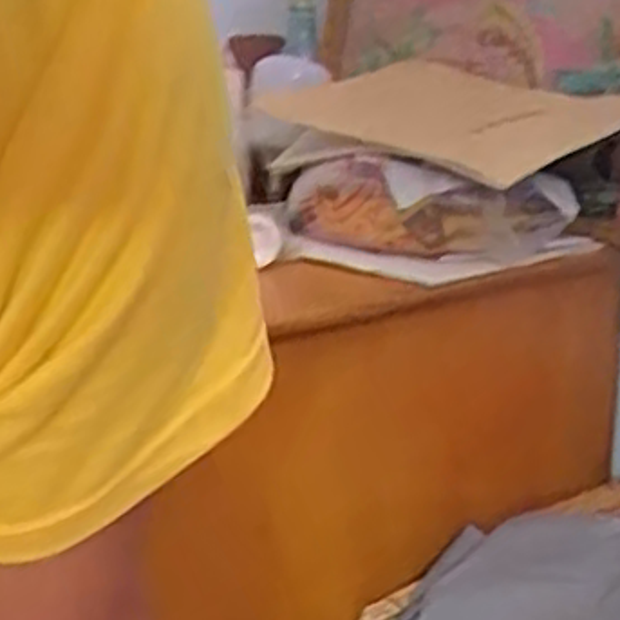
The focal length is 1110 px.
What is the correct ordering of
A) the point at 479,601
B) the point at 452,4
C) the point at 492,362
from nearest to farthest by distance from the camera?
1. the point at 479,601
2. the point at 492,362
3. the point at 452,4

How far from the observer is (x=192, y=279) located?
0.26 m

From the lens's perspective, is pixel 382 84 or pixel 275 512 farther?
pixel 382 84

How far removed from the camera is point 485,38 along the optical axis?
93.2cm

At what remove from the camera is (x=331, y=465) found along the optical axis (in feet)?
2.36

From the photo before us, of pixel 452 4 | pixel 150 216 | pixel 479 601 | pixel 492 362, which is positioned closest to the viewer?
pixel 150 216

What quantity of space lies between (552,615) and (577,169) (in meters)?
0.34

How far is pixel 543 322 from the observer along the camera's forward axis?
828mm

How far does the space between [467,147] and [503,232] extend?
0.746 ft

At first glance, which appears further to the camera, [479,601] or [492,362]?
[492,362]

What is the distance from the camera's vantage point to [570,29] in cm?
86.8

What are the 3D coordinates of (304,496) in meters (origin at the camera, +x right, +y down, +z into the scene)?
(-0.003, 0.120, 0.710)

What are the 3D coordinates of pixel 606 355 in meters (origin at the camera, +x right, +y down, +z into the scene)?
(0.240, 0.036, 0.880)

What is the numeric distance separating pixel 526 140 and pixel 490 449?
26.1 cm

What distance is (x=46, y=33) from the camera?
0.693 ft

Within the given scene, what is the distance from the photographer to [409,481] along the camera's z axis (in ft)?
2.45

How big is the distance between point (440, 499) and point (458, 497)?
0.02m

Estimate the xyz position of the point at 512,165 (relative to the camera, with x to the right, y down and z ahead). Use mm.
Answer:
(166, -118, 906)

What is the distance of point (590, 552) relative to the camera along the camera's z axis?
2.304 feet

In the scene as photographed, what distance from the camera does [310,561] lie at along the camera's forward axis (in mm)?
703

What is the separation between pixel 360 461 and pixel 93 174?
1.717ft

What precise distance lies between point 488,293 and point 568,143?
16.6 centimetres
